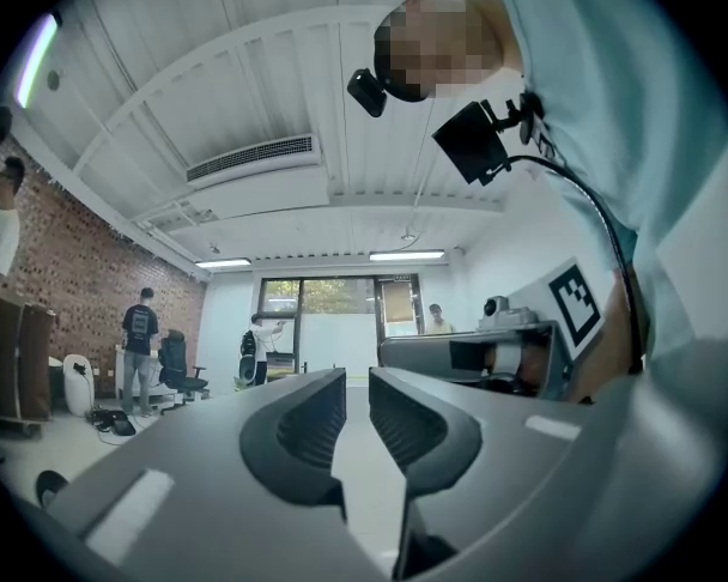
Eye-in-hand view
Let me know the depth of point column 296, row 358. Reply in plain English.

The depth of point column 296, row 358 is 333.0 cm.

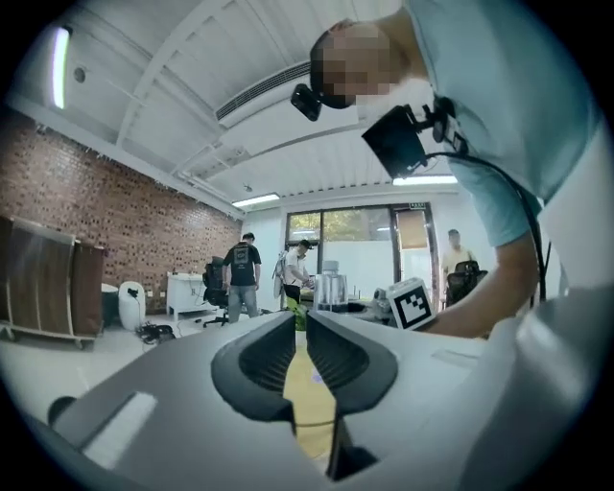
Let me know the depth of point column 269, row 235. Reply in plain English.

The depth of point column 269, row 235 is 375.1 cm.

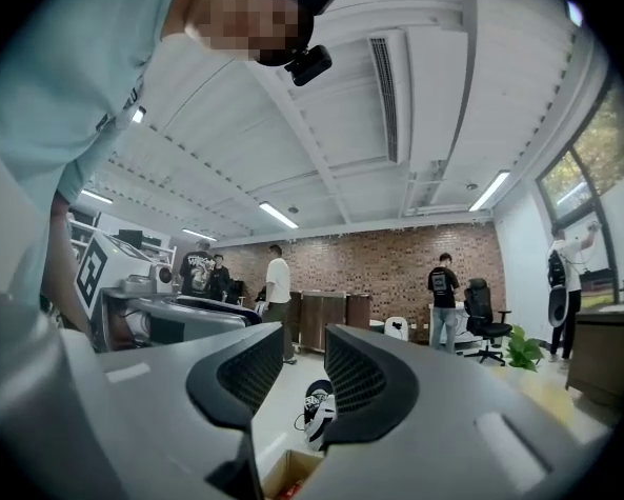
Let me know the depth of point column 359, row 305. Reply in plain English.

The depth of point column 359, row 305 is 214.6 cm.

